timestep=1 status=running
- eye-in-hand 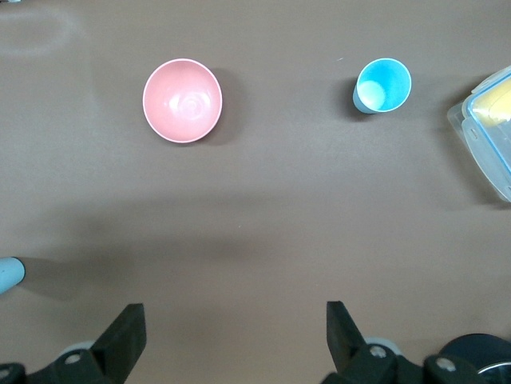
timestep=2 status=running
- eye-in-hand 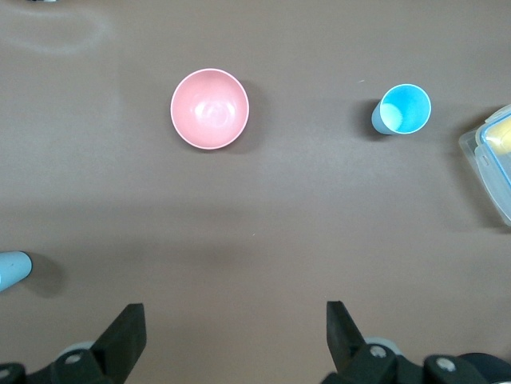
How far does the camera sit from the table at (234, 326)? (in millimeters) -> 588
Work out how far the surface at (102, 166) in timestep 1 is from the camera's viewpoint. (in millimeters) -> 579
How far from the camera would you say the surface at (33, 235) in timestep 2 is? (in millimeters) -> 609
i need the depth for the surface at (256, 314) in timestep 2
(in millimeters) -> 583
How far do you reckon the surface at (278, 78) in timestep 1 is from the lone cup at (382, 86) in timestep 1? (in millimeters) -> 171
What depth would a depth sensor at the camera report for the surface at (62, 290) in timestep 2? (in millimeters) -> 611
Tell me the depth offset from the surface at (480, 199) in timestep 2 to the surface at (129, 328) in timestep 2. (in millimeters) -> -409
